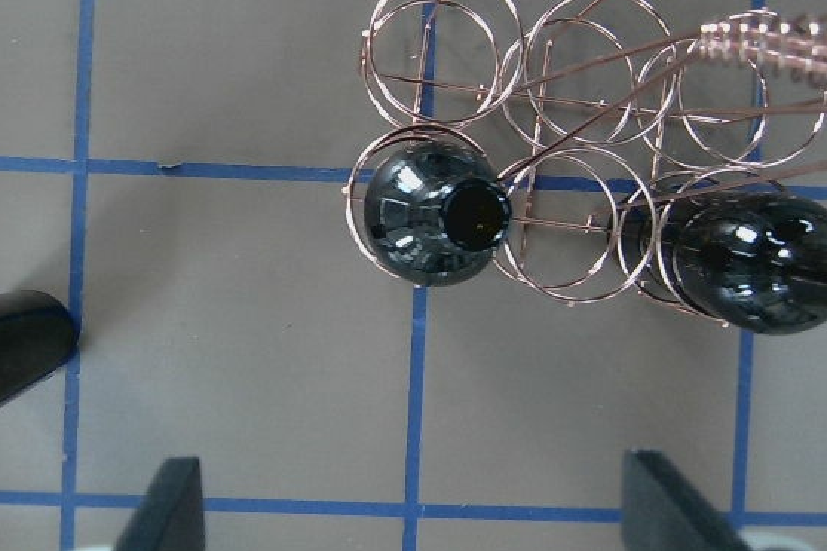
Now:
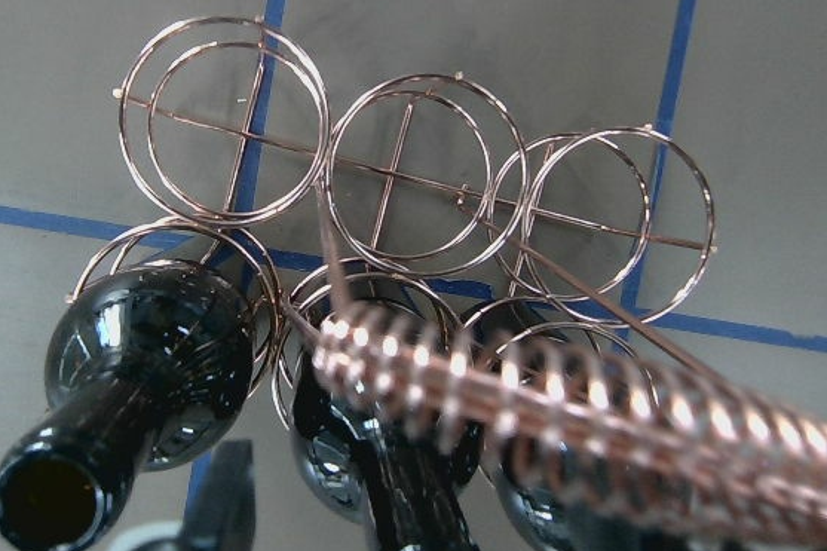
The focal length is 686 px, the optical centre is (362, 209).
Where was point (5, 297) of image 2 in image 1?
[247, 239]
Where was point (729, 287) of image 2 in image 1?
out of view
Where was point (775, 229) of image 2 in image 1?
out of view
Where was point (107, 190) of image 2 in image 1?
[317, 143]
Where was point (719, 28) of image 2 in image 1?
out of view
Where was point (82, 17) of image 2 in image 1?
[284, 10]
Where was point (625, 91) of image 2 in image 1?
[720, 8]
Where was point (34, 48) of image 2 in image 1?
[250, 39]
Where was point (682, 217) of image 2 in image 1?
[785, 104]
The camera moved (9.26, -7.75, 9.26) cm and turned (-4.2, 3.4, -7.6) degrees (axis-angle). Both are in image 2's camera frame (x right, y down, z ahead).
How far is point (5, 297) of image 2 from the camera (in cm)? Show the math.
In image 1: (247, 239)
Lens distortion: small
With the camera's turn undone = (247, 239) rotated by (4.2, -3.4, 7.6) degrees = (205, 170)
Parallax in x = 205 - 5 = 200 px
Pixels from centre = 205 - 362 = -157 px
Depth = (focal length * move right - pixels from centre * move ahead) / parallax = (686 * 9.26 - (-157) * 9.26) / 200 = (6352.36 - (-1453.82)) / 200 = 7806.18 / 200 = 39.0 cm
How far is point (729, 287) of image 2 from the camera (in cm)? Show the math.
In image 1: out of view, so can't triangulate
Depth by eye ~ 41.8 cm
